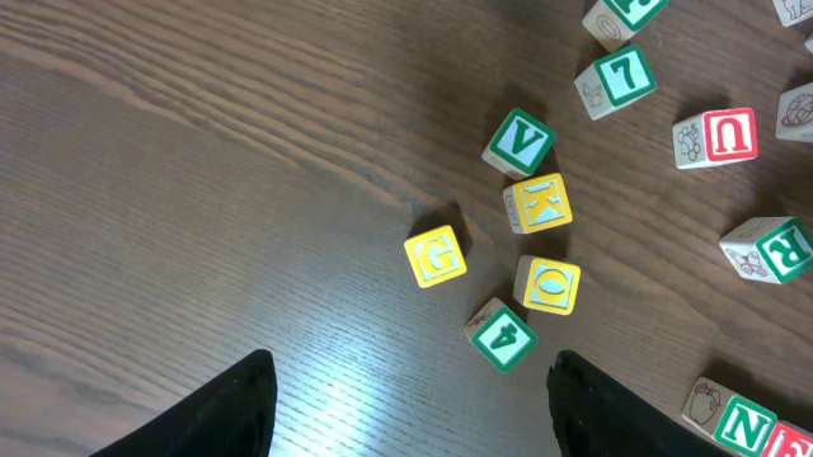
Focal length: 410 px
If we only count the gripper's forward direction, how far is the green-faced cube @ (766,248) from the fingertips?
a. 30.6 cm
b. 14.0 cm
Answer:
b
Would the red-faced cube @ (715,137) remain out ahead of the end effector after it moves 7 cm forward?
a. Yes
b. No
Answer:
a
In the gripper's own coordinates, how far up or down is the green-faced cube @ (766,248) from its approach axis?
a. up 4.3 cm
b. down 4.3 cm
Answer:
b
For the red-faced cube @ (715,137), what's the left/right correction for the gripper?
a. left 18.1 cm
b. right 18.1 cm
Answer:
b
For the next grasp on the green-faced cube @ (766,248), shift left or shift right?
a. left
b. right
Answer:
b
